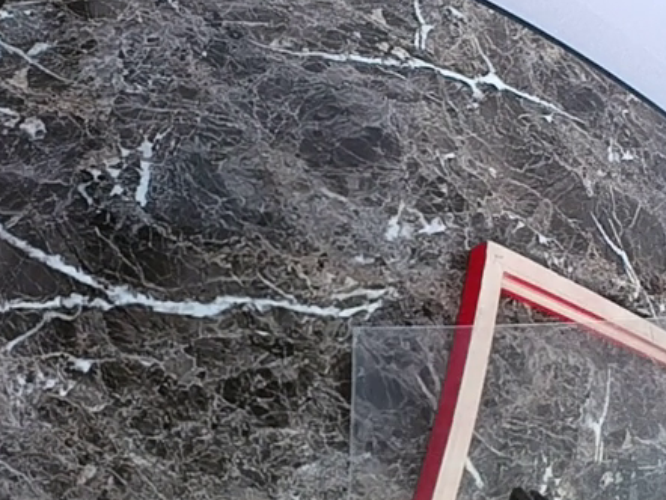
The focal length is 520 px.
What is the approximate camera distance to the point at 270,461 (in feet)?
0.819

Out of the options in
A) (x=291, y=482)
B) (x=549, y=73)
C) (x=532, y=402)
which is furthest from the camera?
(x=549, y=73)

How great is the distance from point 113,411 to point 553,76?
428mm

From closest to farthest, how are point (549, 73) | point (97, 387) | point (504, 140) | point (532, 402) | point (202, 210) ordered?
point (97, 387) < point (202, 210) < point (532, 402) < point (504, 140) < point (549, 73)

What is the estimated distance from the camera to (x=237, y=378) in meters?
0.255

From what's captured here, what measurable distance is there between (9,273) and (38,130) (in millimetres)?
83

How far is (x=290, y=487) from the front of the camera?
24.9 centimetres

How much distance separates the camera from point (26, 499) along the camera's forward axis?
0.658ft

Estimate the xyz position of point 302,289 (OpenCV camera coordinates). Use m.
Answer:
(-0.017, 0.022, 0.281)

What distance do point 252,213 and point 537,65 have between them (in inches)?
11.62

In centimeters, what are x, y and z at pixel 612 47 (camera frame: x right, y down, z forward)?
(28.8, -20.4, 44.9)

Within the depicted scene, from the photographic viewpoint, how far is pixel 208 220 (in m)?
0.273

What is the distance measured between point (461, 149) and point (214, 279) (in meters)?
0.193

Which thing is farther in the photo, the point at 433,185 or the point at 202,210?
the point at 433,185

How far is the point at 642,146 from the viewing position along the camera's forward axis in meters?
0.445

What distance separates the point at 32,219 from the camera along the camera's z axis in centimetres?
23.8

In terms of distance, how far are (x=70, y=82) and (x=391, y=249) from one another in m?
0.216

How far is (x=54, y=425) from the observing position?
0.216 meters

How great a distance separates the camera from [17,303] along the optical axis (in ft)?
0.738

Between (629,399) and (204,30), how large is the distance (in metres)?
0.410

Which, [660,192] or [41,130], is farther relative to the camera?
[660,192]

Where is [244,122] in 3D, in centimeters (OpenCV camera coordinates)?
(-5.1, -7.5, 29.7)

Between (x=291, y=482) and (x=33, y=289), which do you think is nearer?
(x=33, y=289)
